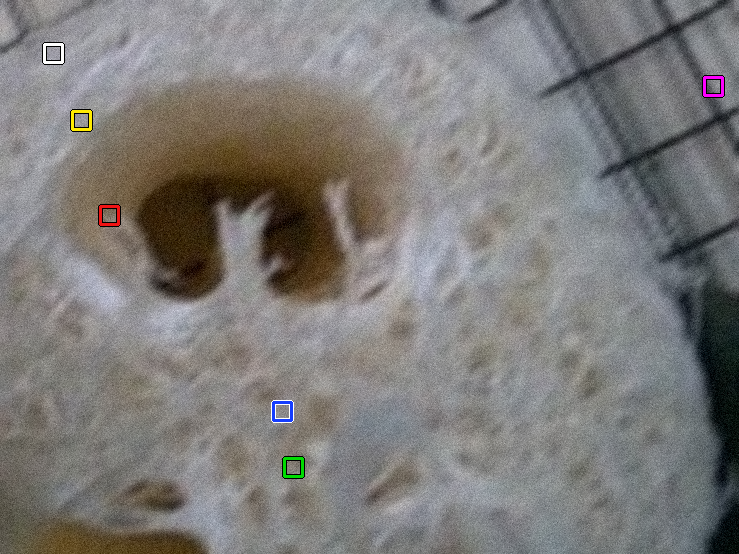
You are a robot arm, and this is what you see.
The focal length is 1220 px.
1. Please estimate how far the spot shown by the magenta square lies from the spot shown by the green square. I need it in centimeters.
Close to 11.9 cm.
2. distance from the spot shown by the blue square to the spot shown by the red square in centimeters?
About 1.6 cm, straight-line.
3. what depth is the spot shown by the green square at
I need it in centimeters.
That's 7.0 cm.
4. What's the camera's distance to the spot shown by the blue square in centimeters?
That's 7.0 cm.
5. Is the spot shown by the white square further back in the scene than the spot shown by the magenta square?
nope
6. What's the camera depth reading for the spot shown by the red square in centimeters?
7.4 cm.
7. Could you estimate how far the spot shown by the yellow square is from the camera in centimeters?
Approximately 7.1 cm.
